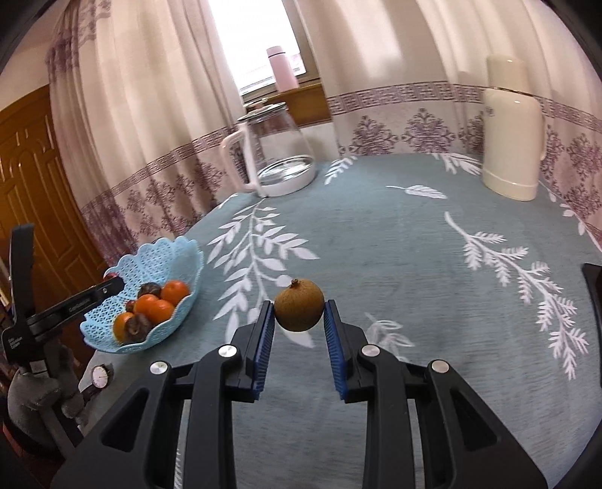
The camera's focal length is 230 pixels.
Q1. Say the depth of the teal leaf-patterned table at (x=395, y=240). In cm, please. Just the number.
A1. 27.2

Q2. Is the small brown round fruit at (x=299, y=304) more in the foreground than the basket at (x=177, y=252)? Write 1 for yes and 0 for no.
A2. 1

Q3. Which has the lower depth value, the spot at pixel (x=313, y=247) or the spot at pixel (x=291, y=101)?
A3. spot at pixel (x=313, y=247)

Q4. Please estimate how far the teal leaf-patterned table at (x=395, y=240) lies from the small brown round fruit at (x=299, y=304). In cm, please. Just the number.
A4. 20.2

